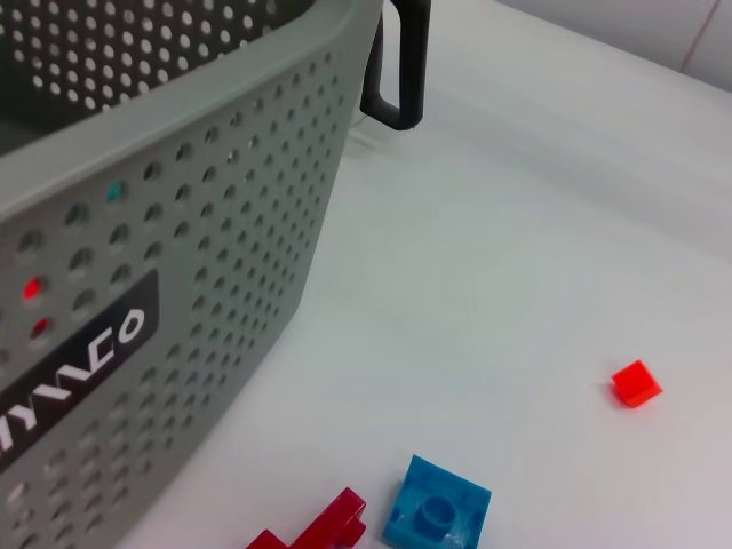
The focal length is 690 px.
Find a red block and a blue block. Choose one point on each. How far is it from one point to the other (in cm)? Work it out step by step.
Red block: at (636, 386), depth ≈ 32.2 cm
Blue block: at (438, 514), depth ≈ 24.9 cm
Gap across the image ≈ 10.5 cm
Depth gap = 32.2 - 24.9 = 7.3 cm
Distance = √(gap across the image² + depth gap²) = √(10.5² + 7.3²) = 12.8 cm
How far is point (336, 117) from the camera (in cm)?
23.2
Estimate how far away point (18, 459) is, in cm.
13.9
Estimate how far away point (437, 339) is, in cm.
33.0
